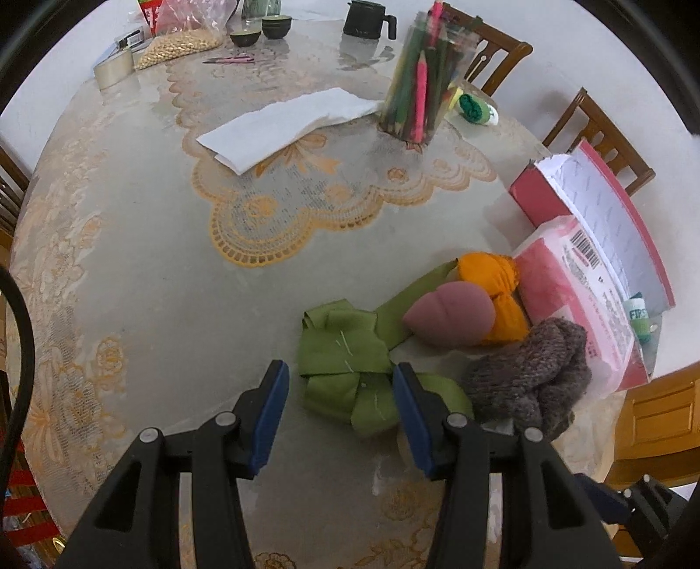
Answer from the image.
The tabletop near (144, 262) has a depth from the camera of 15 centimetres.
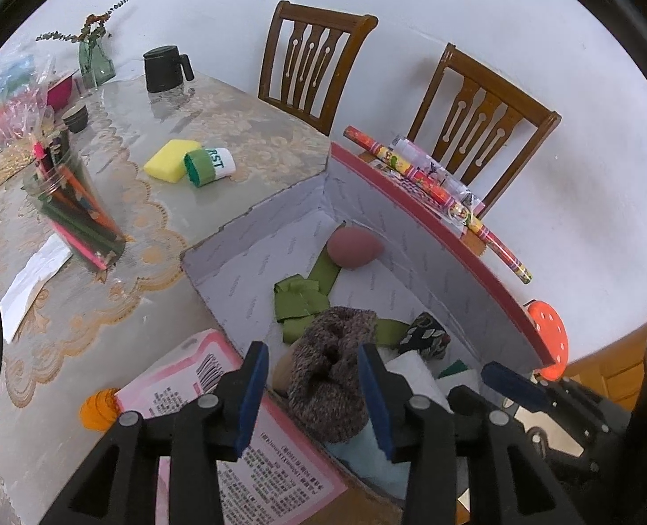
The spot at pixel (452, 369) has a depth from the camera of 19 centimetres.
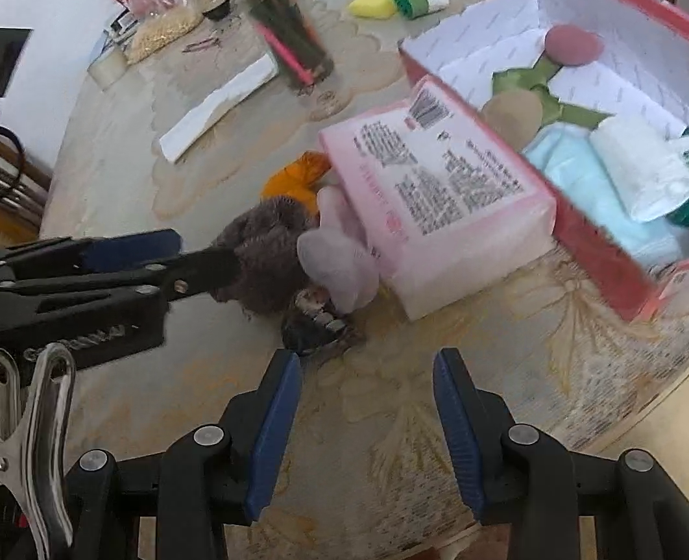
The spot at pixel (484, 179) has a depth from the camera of 20 centimetres.
